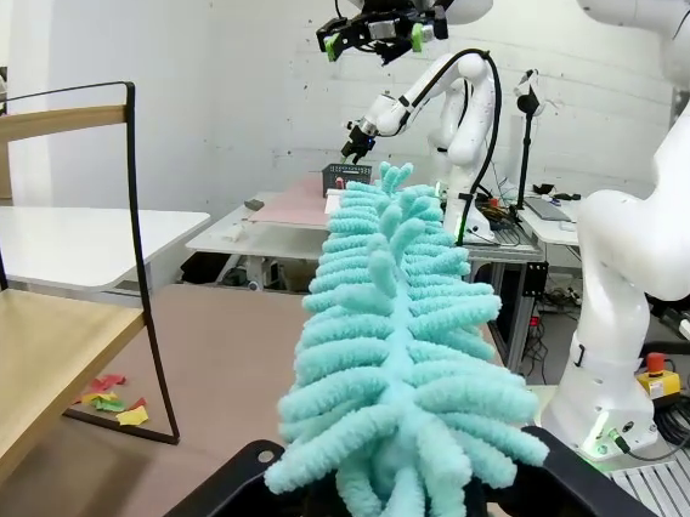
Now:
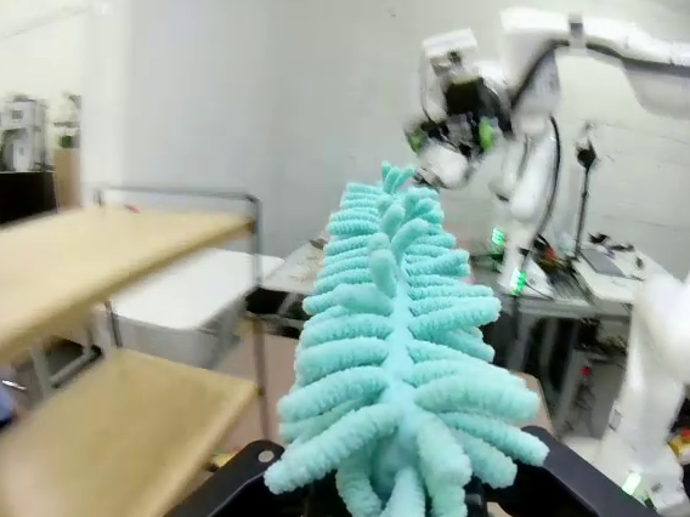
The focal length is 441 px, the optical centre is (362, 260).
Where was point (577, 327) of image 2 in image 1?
[524, 273]
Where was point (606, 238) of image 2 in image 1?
[551, 188]
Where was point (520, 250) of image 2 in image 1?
[461, 196]
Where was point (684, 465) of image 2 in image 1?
[654, 400]
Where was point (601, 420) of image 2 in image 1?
[556, 369]
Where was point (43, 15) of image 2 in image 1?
out of view
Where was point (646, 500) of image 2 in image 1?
[620, 442]
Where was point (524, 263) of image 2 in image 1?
[465, 210]
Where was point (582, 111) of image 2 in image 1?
[522, 62]
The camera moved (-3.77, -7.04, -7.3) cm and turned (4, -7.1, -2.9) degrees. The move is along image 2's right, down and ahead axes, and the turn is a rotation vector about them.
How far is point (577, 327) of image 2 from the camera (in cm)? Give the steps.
In image 1: (524, 273)
Lens distortion: too large to triangulate
Estimated depth ≈ 165.8 cm
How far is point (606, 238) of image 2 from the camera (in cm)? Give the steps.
In image 1: (551, 188)
Lens distortion: too large to triangulate
Estimated depth ≈ 243.2 cm
